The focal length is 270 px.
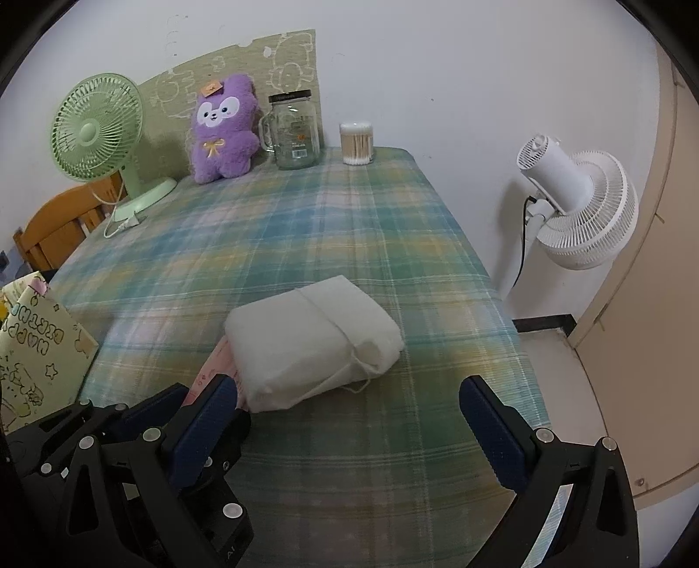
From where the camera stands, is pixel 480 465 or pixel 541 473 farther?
pixel 480 465

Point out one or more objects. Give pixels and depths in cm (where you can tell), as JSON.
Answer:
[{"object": "wooden chair", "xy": [57, 227]}, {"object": "flat pink packet", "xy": [214, 367]}, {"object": "purple plush toy", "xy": [225, 131], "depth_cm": 37.4}]

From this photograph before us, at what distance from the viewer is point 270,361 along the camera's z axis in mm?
129

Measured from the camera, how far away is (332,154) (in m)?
0.466

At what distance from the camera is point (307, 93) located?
334mm

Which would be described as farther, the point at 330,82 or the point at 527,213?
the point at 527,213

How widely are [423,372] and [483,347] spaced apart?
46mm

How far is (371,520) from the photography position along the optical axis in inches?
3.71

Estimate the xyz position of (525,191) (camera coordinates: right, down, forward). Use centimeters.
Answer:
(46.1, -28.4, 54.1)

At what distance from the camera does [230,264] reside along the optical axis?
0.774 ft

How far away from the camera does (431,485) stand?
0.340 feet

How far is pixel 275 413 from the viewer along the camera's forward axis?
137 mm

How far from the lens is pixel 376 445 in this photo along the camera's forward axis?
0.122 m

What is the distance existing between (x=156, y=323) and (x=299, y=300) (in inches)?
5.45

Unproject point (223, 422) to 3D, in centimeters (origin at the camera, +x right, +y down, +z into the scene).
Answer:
(-4.9, 4.8, 9.1)

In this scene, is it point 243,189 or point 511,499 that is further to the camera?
point 243,189

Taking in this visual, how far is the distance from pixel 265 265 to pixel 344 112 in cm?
41.1

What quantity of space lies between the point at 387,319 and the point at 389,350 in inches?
0.71
